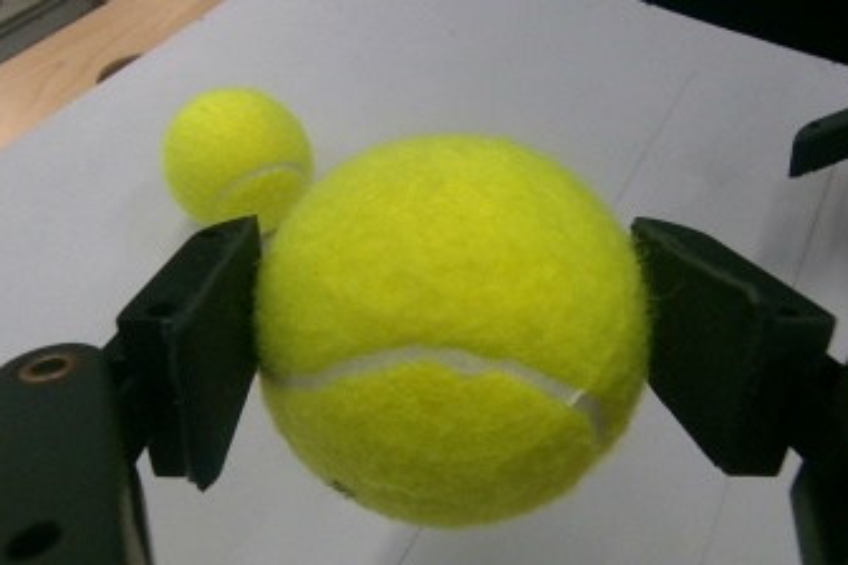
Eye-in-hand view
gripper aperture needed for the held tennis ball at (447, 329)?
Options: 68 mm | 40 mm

68 mm

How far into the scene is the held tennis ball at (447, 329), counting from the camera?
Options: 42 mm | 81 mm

81 mm

